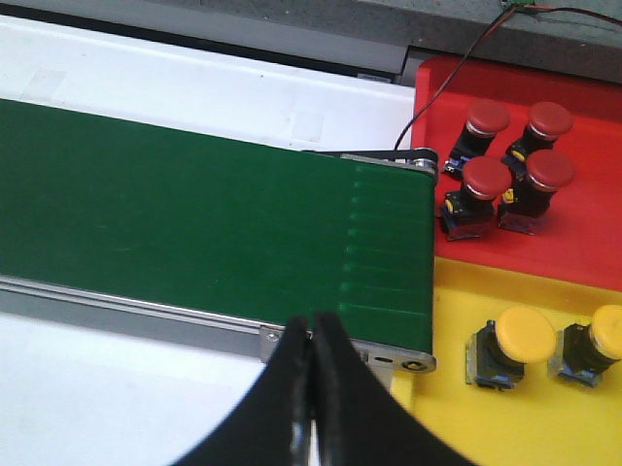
Should the end effector go left or right so it's aligned with the red button @ 487,177? Return JSON. Answer: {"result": "right"}
Should the end effector go left or right so it's aligned with the green conveyor belt @ 148,213? Return JSON. Answer: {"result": "left"}
Should the end effector go left or right so it's aligned with the yellow tray @ 549,421? Return JSON. Answer: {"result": "right"}
Should the end effector go left or right so it's aligned with the red tray @ 577,248? Return JSON. Answer: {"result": "right"}
Checking: how far is the red button @ 487,177 from my camera right now, in centimeters? No need to be exact. Return JSON. Answer: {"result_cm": 37}
Compute the distance along the gripper's forward axis from the finger tips to the red tray @ 577,248. Report lengths in centimeters. No need to be exact. Return JSON. Answer: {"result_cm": 30}
